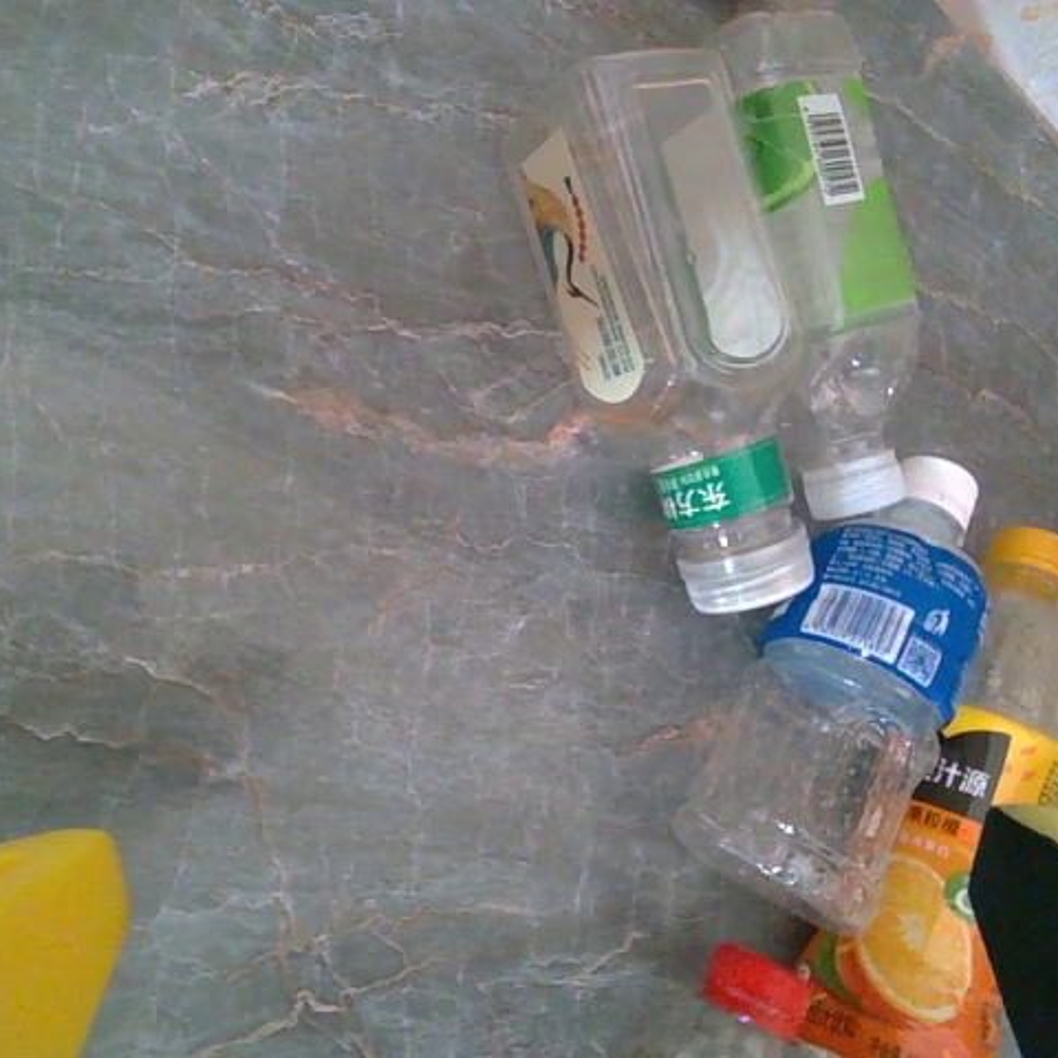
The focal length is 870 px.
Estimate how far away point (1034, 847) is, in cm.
7.7
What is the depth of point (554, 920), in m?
0.27
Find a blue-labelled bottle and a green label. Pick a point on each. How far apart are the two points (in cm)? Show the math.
Blue-labelled bottle: at (825, 748), depth ≈ 25.4 cm
Green label: at (728, 486), depth ≈ 25.5 cm
Difference in the image plane ≈ 8.2 cm
Depth difference = 25.5 - 25.4 = 0.1 cm
Total distance = √(difference in the image plane² + depth difference²) = √(8.2² + 0.1²) = 8.2 cm
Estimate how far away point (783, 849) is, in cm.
24.4
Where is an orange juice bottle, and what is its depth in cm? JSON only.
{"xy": [904, 990], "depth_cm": 26.4}
